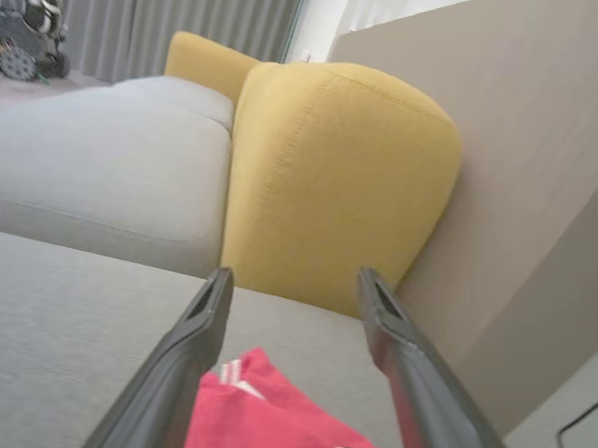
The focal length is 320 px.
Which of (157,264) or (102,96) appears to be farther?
(102,96)

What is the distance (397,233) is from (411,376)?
458mm

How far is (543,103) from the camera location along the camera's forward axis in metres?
0.42

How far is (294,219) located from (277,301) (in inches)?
4.86

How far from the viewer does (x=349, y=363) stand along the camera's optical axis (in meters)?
0.36

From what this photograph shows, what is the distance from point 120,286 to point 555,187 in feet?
1.64

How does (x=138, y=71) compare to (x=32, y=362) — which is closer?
(x=32, y=362)

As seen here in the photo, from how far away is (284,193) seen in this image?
1.501ft

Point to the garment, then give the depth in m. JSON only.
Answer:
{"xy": [264, 418], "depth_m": 0.212}

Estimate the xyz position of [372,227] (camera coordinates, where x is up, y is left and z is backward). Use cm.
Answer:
(-0.6, -11.3, -49.3)

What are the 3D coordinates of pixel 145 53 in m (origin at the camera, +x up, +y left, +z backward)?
(1.643, 1.482, -3.135)

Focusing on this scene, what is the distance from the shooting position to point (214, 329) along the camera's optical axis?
8.6 centimetres

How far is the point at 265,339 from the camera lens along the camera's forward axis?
13.30 inches

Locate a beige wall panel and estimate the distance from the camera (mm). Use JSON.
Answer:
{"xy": [554, 154], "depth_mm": 389}

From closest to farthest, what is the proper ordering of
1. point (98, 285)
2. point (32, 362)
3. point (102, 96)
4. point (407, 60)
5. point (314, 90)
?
point (32, 362) → point (98, 285) → point (314, 90) → point (407, 60) → point (102, 96)

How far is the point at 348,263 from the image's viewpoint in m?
0.52

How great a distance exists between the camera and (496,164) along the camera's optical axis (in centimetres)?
46.4

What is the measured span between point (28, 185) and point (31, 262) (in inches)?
9.55

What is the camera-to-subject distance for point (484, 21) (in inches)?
23.07
